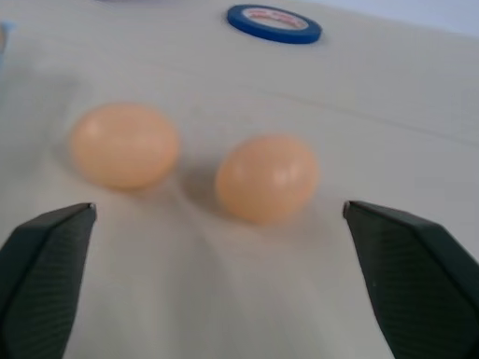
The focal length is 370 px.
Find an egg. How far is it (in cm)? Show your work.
Pixel: (268, 177)
Edge pixels: (233, 213), (303, 143)
Span in pixels = √((303 − 233)² + (213 − 143)²) = 99 px
Actual span ≈ 4.9 cm
Depth = focal length × actual span / span in pixels = 370 × 4.9 / 99 = 18.3 cm
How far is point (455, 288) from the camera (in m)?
0.062
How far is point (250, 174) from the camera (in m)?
0.174
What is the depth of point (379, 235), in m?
0.085
